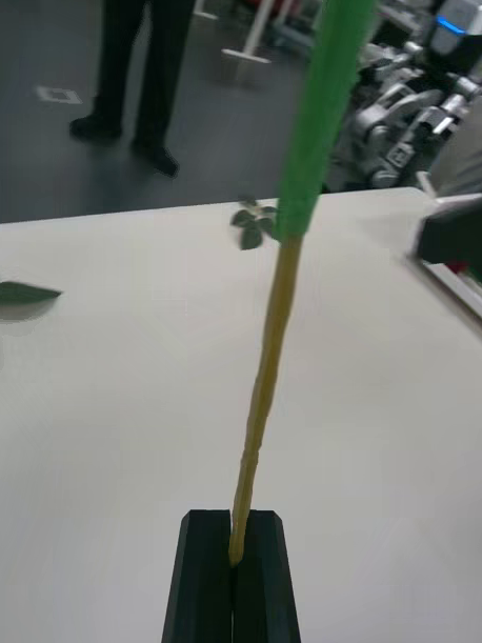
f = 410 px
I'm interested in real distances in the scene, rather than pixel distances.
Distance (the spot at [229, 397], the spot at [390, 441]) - 0.21m
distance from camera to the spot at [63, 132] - 2.04m
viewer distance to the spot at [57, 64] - 2.51m
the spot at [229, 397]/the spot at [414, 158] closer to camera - the spot at [229, 397]
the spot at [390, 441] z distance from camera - 0.50m
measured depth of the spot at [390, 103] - 2.24m
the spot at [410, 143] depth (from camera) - 2.21m
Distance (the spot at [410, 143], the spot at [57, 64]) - 2.18m
